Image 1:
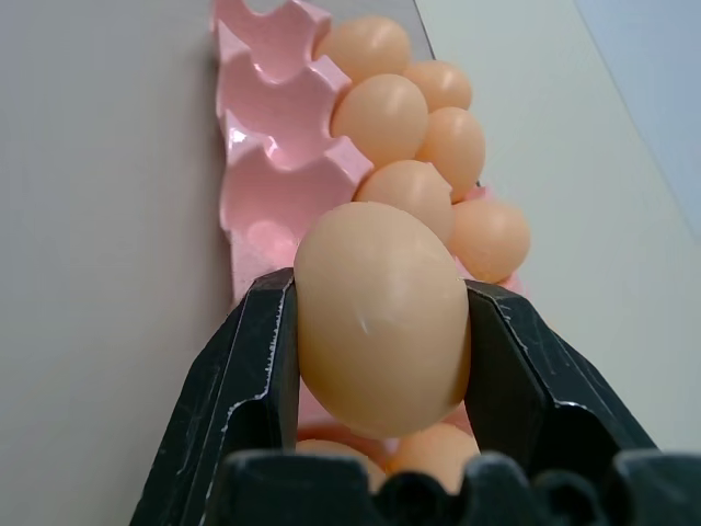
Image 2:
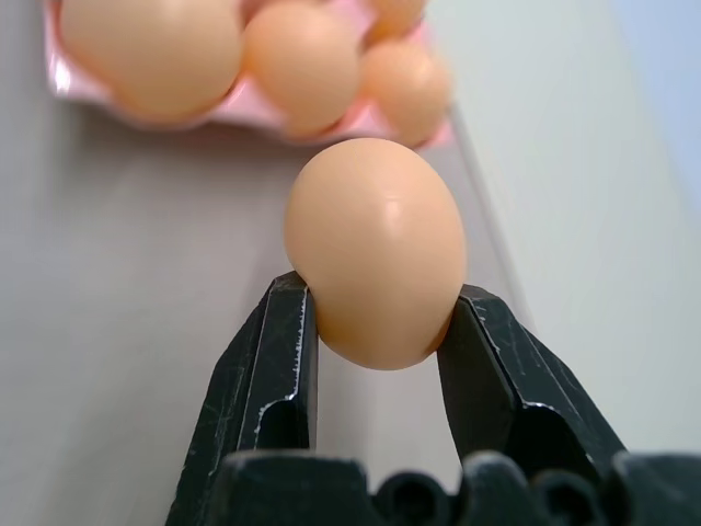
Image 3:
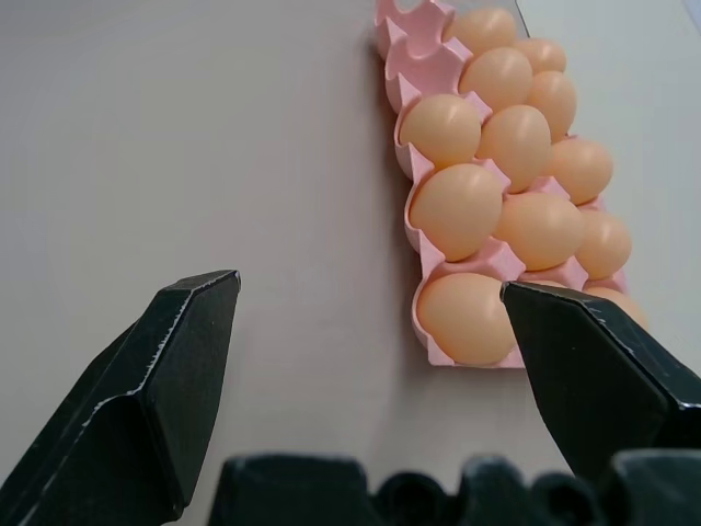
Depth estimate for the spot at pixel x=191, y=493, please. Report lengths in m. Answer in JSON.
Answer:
{"answer_m": 0.069}
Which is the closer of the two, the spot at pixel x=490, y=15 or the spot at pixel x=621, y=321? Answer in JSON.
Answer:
{"answer": "spot at pixel x=621, y=321"}
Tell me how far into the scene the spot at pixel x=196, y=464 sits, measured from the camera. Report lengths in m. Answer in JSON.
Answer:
{"answer_m": 0.072}
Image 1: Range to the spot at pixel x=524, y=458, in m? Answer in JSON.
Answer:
{"answer_m": 0.065}
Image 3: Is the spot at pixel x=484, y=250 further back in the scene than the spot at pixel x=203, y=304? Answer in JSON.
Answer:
{"answer": true}
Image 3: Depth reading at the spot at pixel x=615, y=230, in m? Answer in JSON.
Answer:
{"answer_m": 0.224}
